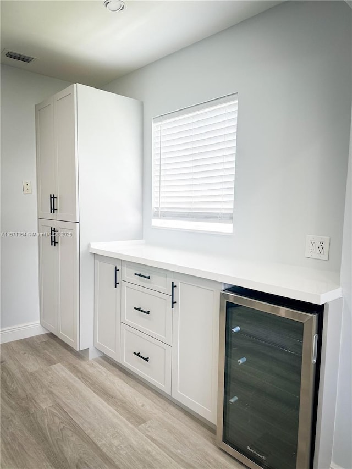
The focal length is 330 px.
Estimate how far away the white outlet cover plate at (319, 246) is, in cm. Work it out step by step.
Endpoints: (317, 235), (317, 259)
Real size ≈ 13.2 cm
Size in pixels = 259 − 235 = 24 px
Depth = focal length × real size ÷ size in pixels = 330 × 13.2 ÷ 24 = 181.5 cm
